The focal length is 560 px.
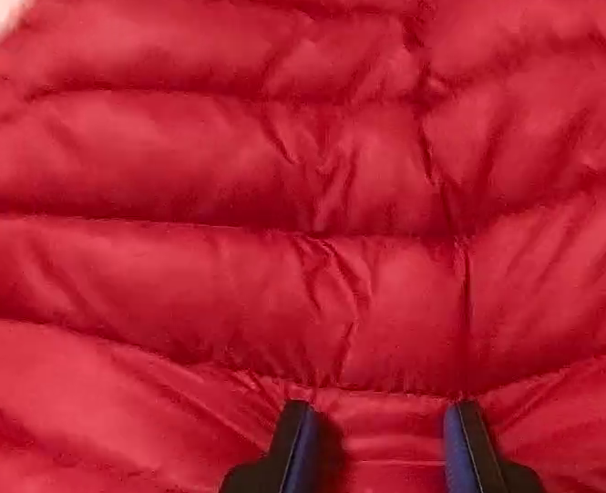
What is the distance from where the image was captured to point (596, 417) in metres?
0.099

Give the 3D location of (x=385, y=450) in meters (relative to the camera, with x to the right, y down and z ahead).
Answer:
(0.016, 0.043, 0.111)

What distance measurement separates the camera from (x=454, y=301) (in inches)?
4.79

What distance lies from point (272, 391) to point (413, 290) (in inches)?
1.53

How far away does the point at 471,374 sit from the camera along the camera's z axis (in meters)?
0.119

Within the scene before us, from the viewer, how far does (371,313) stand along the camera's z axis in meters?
0.123

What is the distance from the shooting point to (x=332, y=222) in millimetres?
137

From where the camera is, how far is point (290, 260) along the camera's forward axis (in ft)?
0.428

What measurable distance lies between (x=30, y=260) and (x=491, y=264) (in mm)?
117

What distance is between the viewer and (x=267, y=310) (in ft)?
0.414

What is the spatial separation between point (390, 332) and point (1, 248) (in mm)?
109

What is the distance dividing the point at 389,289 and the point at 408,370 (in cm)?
1.9

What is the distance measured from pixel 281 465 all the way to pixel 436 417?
0.126ft

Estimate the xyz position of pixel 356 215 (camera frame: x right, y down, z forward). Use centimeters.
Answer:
(1.3, -0.8, 13.6)

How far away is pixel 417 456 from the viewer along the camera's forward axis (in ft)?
0.358

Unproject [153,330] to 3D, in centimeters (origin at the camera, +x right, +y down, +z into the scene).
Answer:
(-3.5, 1.9, 12.8)

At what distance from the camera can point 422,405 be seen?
11.6 cm

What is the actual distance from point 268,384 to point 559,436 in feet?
0.213
